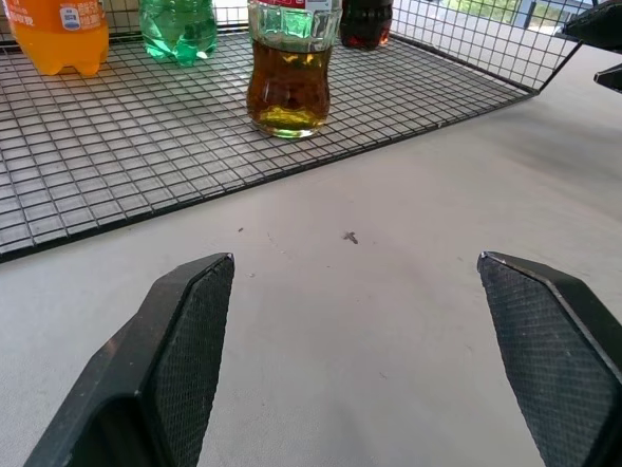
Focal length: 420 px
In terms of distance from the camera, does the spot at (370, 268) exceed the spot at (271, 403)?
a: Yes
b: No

a

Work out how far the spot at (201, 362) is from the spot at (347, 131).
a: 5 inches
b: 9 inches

b

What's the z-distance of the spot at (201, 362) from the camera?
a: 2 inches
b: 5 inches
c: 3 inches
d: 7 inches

c

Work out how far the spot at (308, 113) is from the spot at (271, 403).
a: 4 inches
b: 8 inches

b

